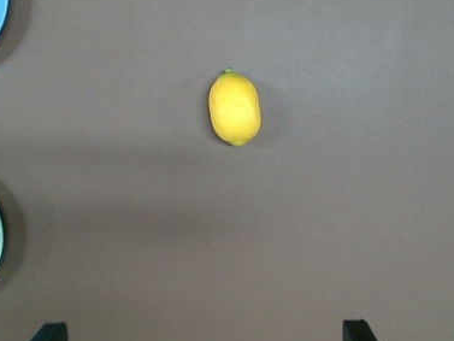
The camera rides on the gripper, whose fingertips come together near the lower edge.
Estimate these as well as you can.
Operator: What translation of the gripper, in its own frame, lands the fingertips on the lemon?
Robot: 0.9cm to the right / 8.4cm up / 39.0cm forward
